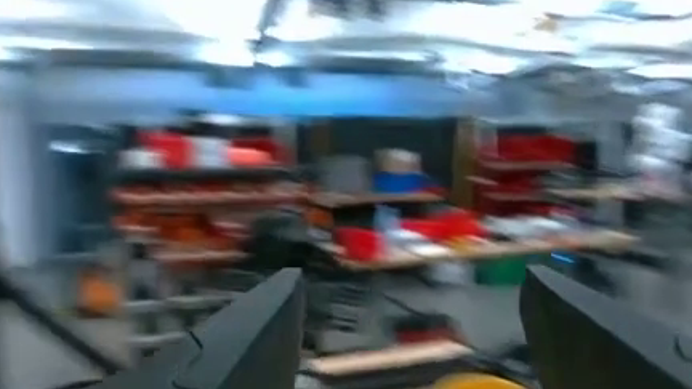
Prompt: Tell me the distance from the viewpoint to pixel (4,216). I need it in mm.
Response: It's 4696 mm away.

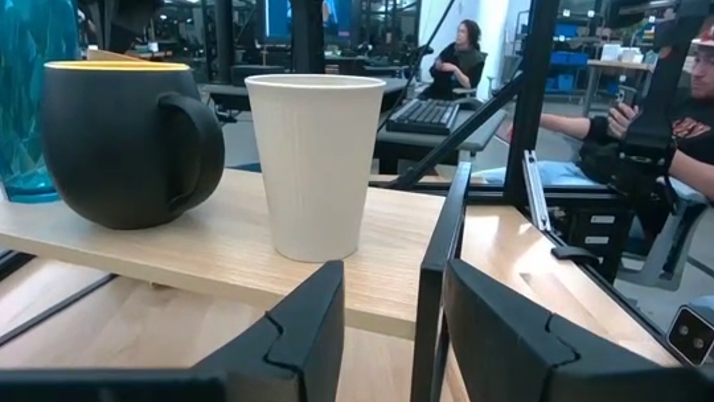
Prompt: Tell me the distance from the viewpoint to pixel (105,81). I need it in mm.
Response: It's 244 mm away.

